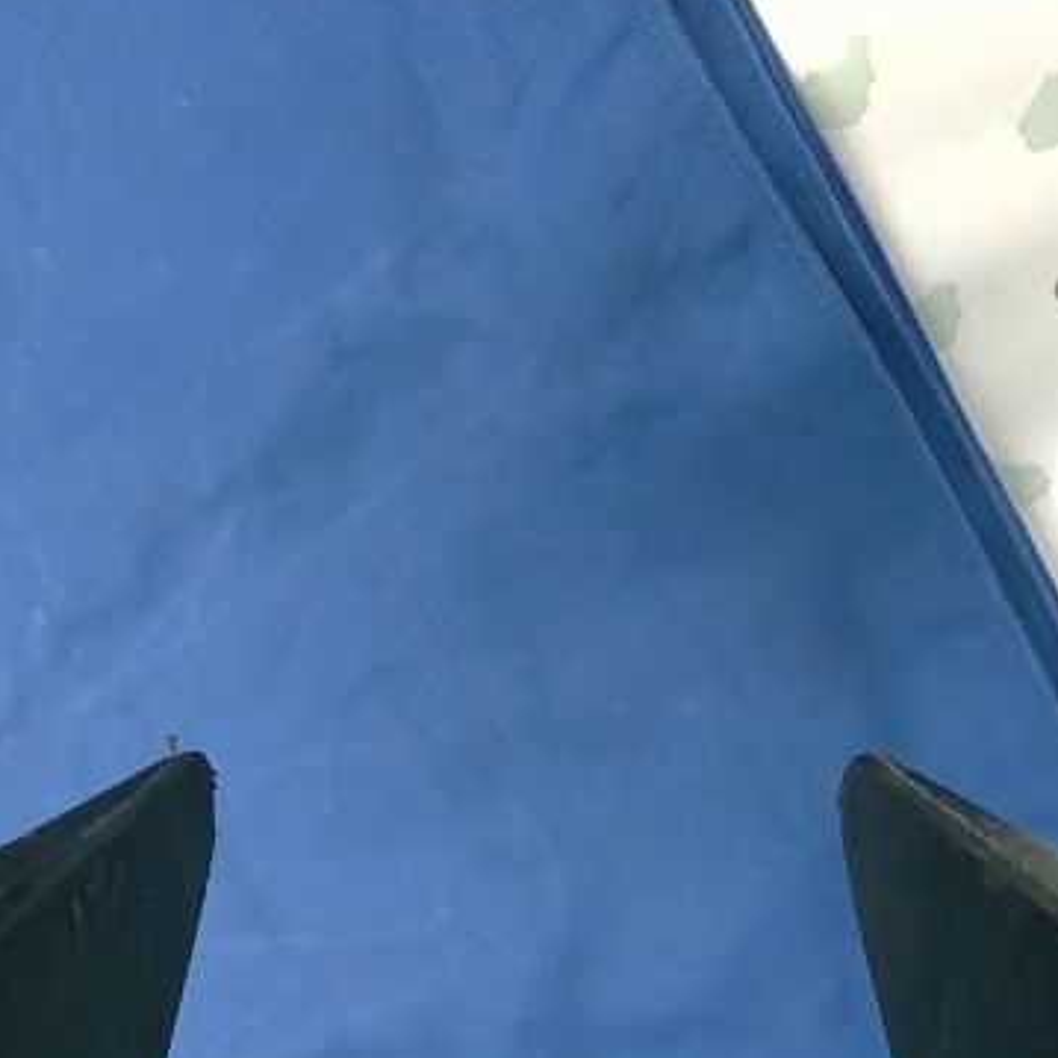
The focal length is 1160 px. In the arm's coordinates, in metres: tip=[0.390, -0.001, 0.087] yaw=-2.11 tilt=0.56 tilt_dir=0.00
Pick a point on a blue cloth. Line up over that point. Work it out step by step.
Blue cloth: at (340, 352)
Where the gripper would land: (652, 589)
Error right in the picture ~ -0.058 m
Error up in the picture ~ 0.041 m
Picture right, in the arm's axes = (cos(yaw), sin(yaw)) = (cos(-2.11), sin(-2.11)) = (-0.513, -0.858)
Picture up, in the arm's axes = (-sin(yaw), cos(yaw)) = (0.858, -0.513)
Move = error right * picture right + error up * picture up = -0.058 * (-0.513, -0.858) + 0.041 * (0.858, -0.513) = (0.065, 0.029) m
New position = tip + move = (0.390, -0.001) + (0.065, 0.029) = (0.455, 0.028) m
Length of the move = sqrt(0.065**2 + 0.029**2) = 0.071 m
Lined up already (within 0.02 m)? 0.071 >= 0.02, so no
